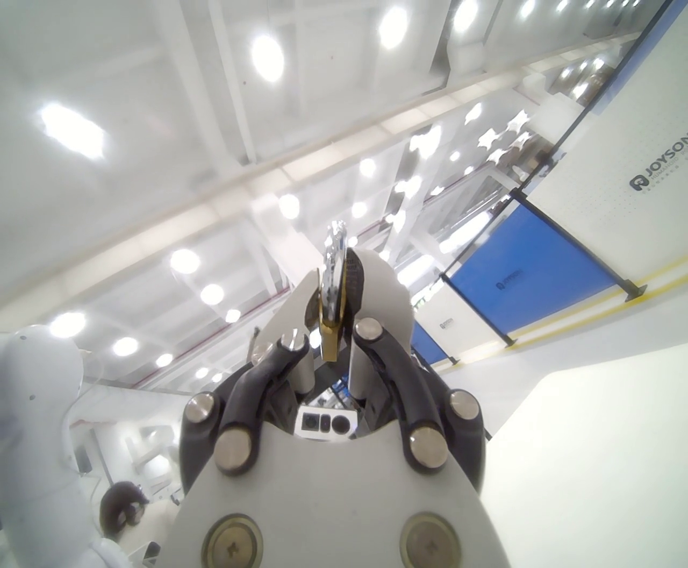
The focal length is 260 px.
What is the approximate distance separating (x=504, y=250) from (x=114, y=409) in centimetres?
613.5

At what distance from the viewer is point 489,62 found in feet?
14.163

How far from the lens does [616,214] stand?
1.629m

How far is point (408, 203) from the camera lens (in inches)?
191.19

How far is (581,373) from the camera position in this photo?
1.626 ft

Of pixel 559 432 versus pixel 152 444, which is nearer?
pixel 559 432

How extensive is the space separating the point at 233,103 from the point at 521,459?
3.377 meters

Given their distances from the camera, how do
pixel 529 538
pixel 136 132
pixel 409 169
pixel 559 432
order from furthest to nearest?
pixel 409 169, pixel 136 132, pixel 559 432, pixel 529 538

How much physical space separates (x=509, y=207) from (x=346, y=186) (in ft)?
7.967

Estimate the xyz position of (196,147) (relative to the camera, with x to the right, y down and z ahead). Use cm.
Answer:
(-155.8, -138.1, 272.5)

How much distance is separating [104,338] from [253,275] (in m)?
2.259

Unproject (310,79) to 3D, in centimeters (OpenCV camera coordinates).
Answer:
(-36.3, -230.8, 296.8)

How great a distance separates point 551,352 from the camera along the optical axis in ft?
6.933

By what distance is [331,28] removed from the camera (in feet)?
8.953

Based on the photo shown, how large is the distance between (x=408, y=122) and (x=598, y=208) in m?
2.642

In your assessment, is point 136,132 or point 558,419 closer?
point 558,419

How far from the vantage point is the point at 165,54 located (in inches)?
82.44

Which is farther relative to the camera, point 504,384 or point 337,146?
point 337,146

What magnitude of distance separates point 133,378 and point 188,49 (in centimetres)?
504.6

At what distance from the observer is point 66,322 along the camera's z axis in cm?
277.5

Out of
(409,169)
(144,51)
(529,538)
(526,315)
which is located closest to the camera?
(529,538)

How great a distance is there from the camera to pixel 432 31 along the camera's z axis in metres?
3.412

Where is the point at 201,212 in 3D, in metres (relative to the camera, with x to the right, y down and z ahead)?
(-1.514, -0.681, 2.773)
